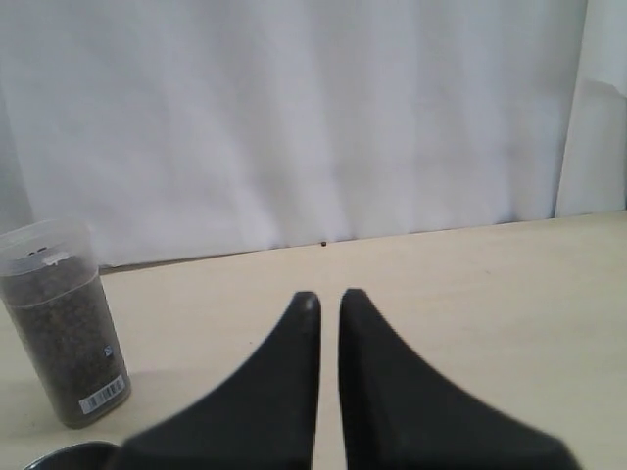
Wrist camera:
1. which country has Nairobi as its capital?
Nairobi is the capital of Kenya.
2. What's the distance from my viewpoint to point column 198, row 164? Answer in inches.
~26.6 inches.
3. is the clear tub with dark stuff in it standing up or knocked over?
It's standing upright.
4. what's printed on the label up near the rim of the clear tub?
The label isn't near the rim; it's a small barcode-like one close to the bottom of the tub.
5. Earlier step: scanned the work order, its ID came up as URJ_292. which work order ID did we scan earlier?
The work order ID was URJ_292.
6. Point column 184, row 146: how much farther than the container at column 68, row 324? Answer in inches.
~10.6 inches.
7. Is point column 173, row 255 more than 20 inches from where the picture was taken?
Yes.
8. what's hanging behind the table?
A plain white sheet or curtain hangs behind it.
